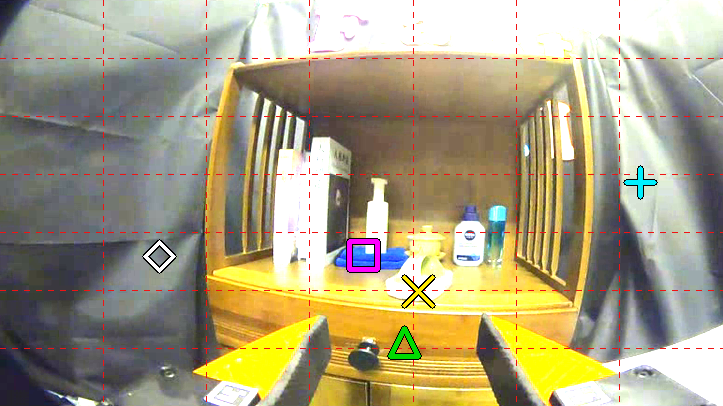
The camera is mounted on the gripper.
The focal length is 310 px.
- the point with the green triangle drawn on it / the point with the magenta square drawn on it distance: 24.1 centimetres
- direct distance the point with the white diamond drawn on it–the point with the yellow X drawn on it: 86.9 centimetres
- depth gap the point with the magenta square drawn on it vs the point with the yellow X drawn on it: 20.3 centimetres
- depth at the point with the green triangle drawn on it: 35.4 centimetres
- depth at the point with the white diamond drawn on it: 82.8 centimetres
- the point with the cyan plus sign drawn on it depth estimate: 74.8 centimetres
